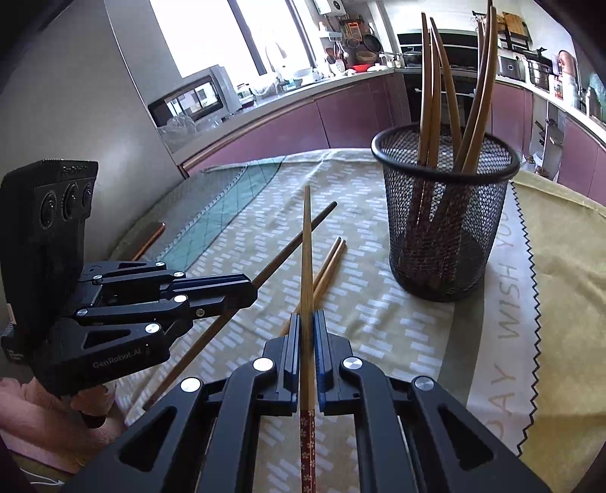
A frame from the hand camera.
Pixel <219, 185> and pixel <500, 295>: which one is nearer to the camera? Pixel <500, 295>.
Guess how far pixel <466, 261> is from the lens. 11.3 cm.
Would you say pixel <112, 313> sits under 20 cm away from the camera? (Y/N) Y.
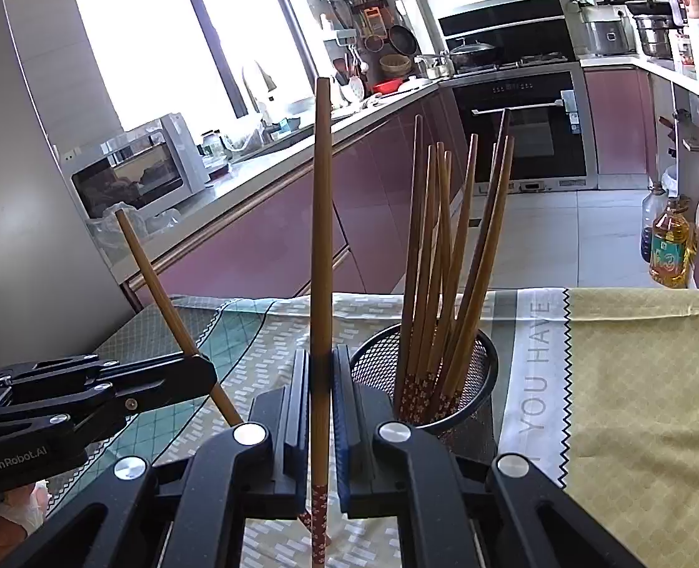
Pixel <345, 305> and pixel <414, 232>: which one is nearer to the camera? Pixel <414, 232>.
Guess how far pixel <468, 487> is from the lens. 6.6 cm.
Would you say pixel <507, 16> sits under 300 cm away from the camera? (Y/N) Y.
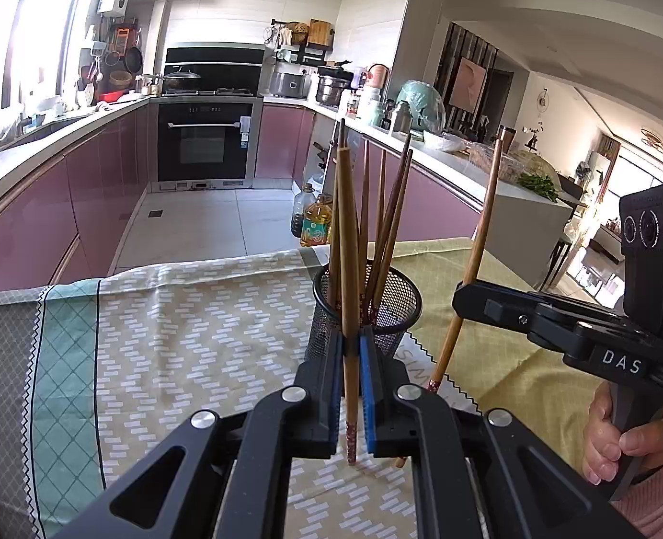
Pixel <175, 185> and pixel <582, 150>: which one is nearer to the camera? Pixel <175, 185>.
Guess how far pixel <156, 422> is from the lens. 18.8 cm.
Would you say pixel <303, 299> sits under 20 cm away from the camera? (Y/N) N.
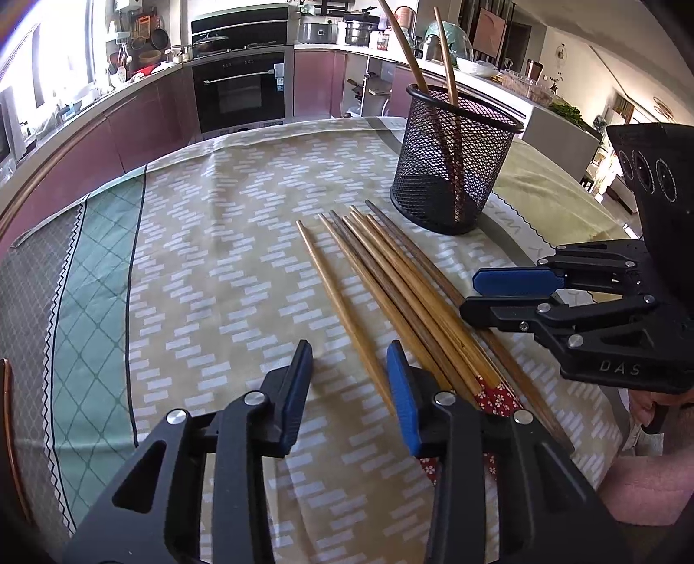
Pixel <280, 382> and pixel <402, 214>: which one is nearer to the camera? Pixel <280, 382>.
Guess how far pixel <515, 253> is from the lens. 18.9 cm.
Would you say pixel <217, 147> sits under 15 cm away from the camera? (Y/N) N.
